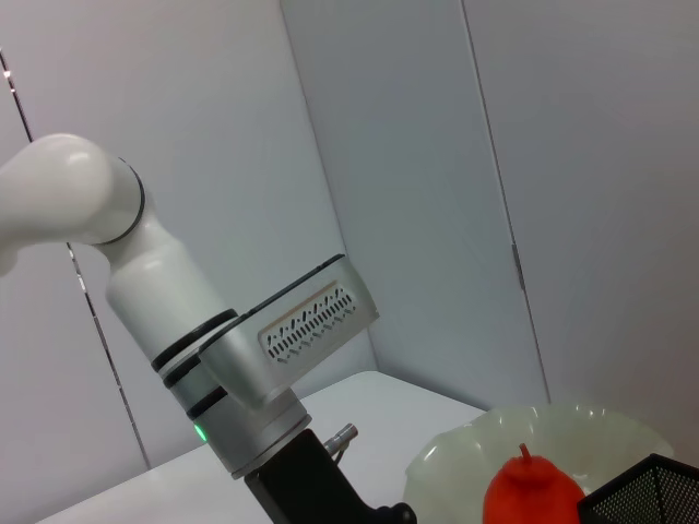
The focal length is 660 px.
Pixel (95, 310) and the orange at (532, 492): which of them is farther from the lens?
Pixel (95, 310).
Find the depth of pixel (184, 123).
87.6 centimetres.
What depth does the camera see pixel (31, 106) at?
78.9 centimetres.
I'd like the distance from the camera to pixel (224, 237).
91.5 centimetres.
